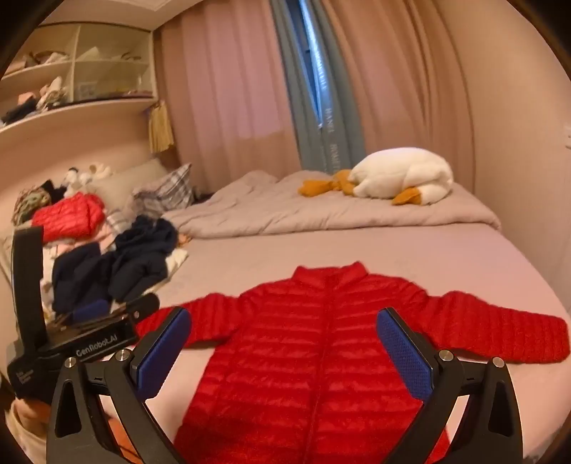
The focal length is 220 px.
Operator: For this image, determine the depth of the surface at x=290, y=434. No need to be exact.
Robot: 21 centimetres
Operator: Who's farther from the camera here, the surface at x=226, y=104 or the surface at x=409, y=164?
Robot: The surface at x=226, y=104
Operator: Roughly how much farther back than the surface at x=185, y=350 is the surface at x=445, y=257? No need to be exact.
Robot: 11 centimetres
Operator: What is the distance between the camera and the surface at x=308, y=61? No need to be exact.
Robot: 108 centimetres
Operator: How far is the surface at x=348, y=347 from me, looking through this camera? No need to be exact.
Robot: 34 centimetres
